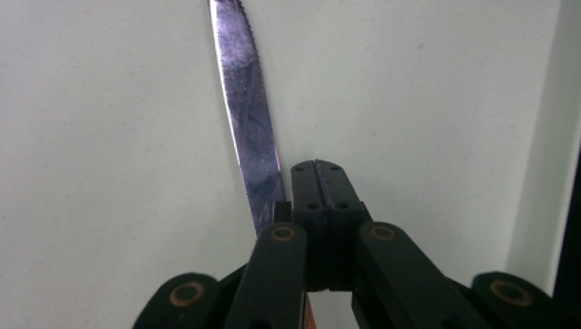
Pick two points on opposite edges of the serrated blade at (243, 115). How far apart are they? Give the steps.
Actual size ≈ 1.3 cm
Endpoints: (229, 118), (268, 110)
Apparent size = √((268 - 229)² + (118 - 110)²) = 40 px
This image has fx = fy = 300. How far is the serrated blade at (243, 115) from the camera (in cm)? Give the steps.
Depth = focal length × actual size / apparent size = 300 × 1.3 / 40 = 9.8 cm
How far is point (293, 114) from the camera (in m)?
0.117
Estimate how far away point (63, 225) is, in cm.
10.6
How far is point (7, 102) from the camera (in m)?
0.109
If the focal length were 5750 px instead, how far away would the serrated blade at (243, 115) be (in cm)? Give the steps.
Depth = focal length × actual size / apparent size = 5750 × 1.3 / 40 = 186.9 cm
